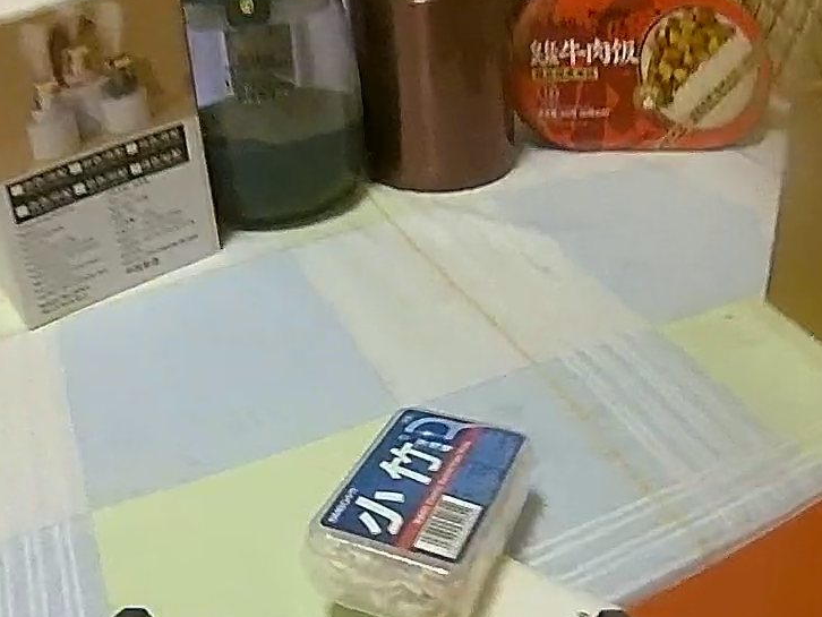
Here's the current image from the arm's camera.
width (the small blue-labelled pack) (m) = 0.058
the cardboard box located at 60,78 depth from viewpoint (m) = 0.396
